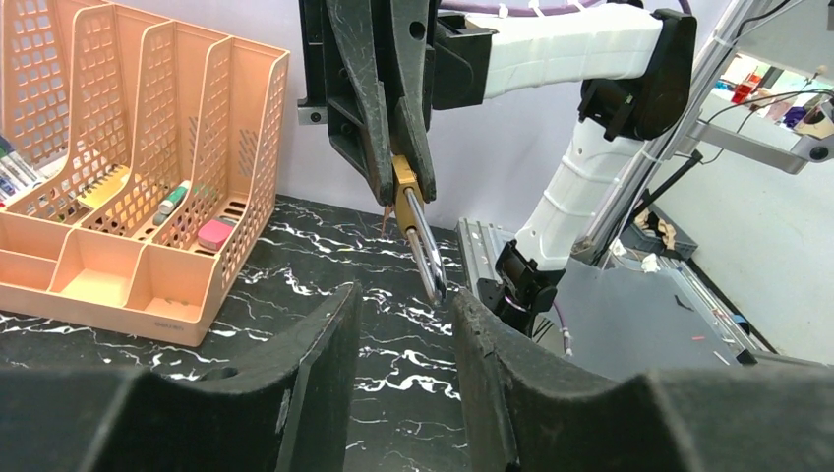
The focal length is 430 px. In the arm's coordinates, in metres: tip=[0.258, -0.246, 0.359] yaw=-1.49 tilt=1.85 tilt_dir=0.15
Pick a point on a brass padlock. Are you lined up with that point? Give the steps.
Brass padlock: pixel (404, 182)
Where the gripper would land if lowered straight down: below the image
Error right in the image ≈ -0.004 m
Error up in the image ≈ 0.052 m
Image right, in the arm's axes = (cos(yaw), sin(yaw)) = (cos(-1.49), sin(-1.49)) = (0.081, -0.997)
Image up, in the arm's axes = (-sin(yaw), cos(yaw)) = (0.997, 0.081)
Move = error right × image right + error up × image up = -0.004 × (0.081, -0.997) + 0.052 × (0.997, 0.081) = (0.052, 0.008) m
New position = tip + move = (0.258, -0.246) + (0.052, 0.008) = (0.310, -0.238) m
Distance to move = √(0.052² + 0.008²) = 0.053 m
Lined up (within 0.02 m)? 0.053 ≥ 0.02, so no
